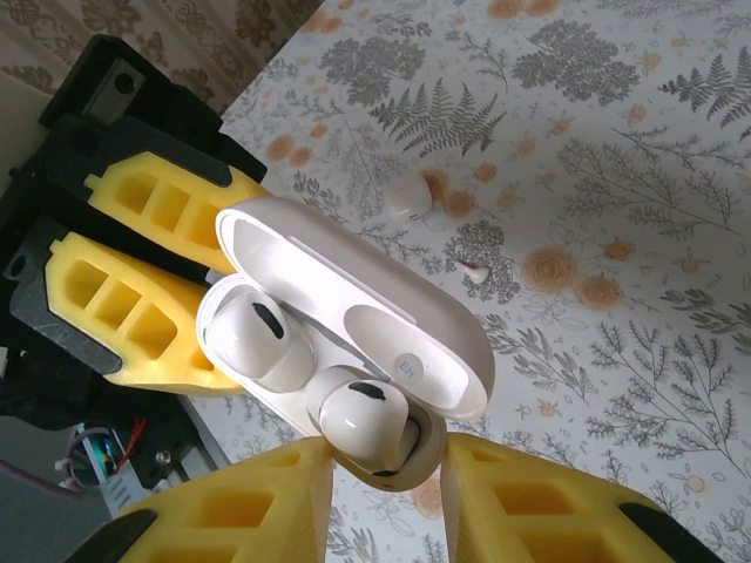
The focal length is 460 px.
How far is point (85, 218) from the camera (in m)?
0.130
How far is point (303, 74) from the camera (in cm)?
60.7
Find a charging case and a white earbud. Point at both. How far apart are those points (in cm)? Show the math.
Charging case: at (426, 345), depth: about 7.7 cm
White earbud: at (360, 415), depth: about 8.0 cm
Gap across the image: about 1.7 cm
Depth gap = 8.0 - 7.7 = 0.3 cm
Total distance = sqrt(gap across the image^2 + depth gap^2) = sqrt(1.7^2 + 0.3^2) = 1.7 cm
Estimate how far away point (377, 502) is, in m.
0.355
